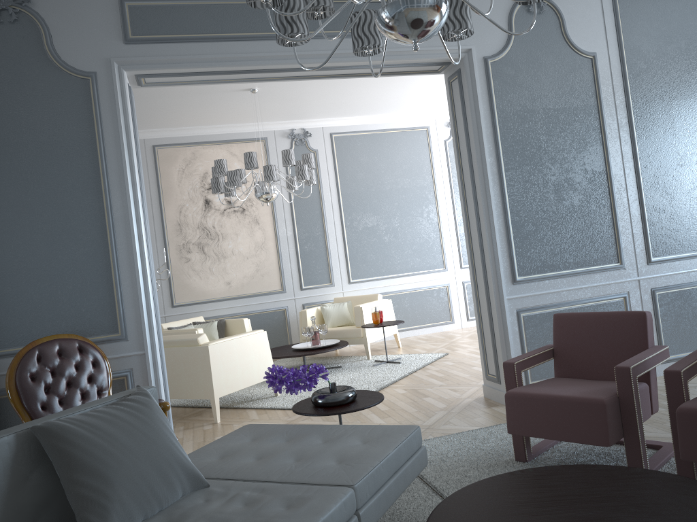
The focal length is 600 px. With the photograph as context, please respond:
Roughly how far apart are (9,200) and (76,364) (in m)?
0.93

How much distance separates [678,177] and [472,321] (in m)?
3.85

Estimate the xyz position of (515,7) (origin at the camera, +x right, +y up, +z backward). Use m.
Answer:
(1.07, 1.56, -3.85)

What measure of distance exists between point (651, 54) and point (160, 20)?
3192 mm

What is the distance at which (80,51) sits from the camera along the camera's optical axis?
3215 mm

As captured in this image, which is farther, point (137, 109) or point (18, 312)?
point (137, 109)

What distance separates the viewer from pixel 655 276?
13.2 ft

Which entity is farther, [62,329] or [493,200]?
[493,200]

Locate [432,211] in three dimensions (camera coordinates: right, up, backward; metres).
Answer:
(1.05, 0.50, -7.57)

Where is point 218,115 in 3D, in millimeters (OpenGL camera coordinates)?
(-1391, 1454, -6476)

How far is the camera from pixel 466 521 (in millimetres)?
1699

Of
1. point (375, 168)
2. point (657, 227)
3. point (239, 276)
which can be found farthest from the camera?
point (375, 168)

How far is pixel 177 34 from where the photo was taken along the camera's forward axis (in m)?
3.35

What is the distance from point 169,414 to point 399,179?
4.80m

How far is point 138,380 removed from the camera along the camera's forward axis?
3204mm

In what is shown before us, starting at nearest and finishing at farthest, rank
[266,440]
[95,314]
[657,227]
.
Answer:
[266,440] < [95,314] < [657,227]

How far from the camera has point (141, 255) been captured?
10.7 ft

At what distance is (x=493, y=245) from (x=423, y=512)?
1.88m

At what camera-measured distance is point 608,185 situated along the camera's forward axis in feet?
13.0

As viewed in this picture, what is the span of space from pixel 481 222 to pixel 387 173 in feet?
12.3

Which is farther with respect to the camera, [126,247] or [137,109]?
[137,109]

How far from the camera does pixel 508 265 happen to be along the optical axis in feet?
12.4

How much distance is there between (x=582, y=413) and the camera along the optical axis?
2374mm
